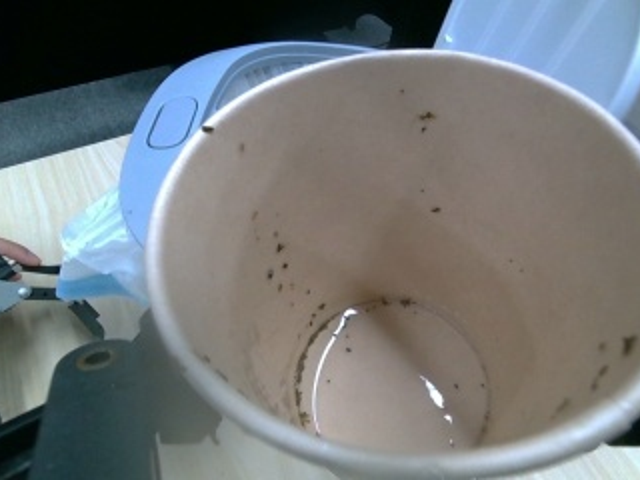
Which sits in front relative to the camera, point (75, 111) or point (193, 91)?
point (193, 91)

Pick the farther one: point (333, 39) or point (605, 61).
point (333, 39)

Tell me if point (113, 85) is nearer to the camera than 10 feet.
yep

Using depth, how far is point (417, 39) from point (75, 111) in feet?
4.0 feet

